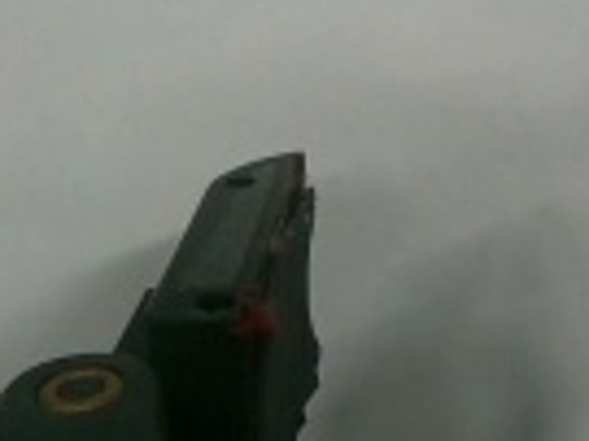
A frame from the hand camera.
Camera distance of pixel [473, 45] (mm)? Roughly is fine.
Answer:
143 millimetres
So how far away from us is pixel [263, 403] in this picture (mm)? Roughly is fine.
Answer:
76 millimetres
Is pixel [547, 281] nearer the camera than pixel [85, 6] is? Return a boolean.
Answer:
true
